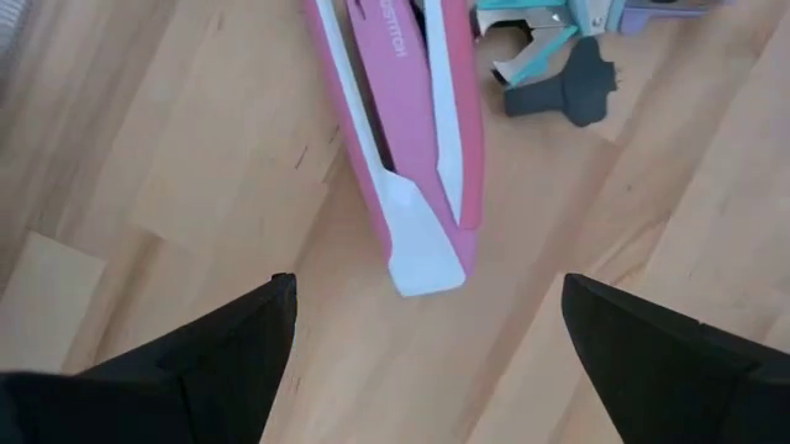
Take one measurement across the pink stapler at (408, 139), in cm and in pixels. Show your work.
Real span ≈ 6.2 cm
Endpoints: (348, 150), (482, 126)
Apparent span = √((482 − 348)² + (150 − 126)²) = 136 px
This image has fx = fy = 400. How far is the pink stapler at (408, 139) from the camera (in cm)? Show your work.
Depth = focal length × real span ÷ apparent span = 400 × 6.2 ÷ 136 = 18.2 cm
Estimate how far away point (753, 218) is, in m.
0.232
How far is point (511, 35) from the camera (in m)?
0.212
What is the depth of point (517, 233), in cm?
22.4
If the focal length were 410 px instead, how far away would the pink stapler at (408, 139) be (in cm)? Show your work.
Depth = focal length × real span ÷ apparent span = 410 × 6.2 ÷ 136 = 18.7 cm
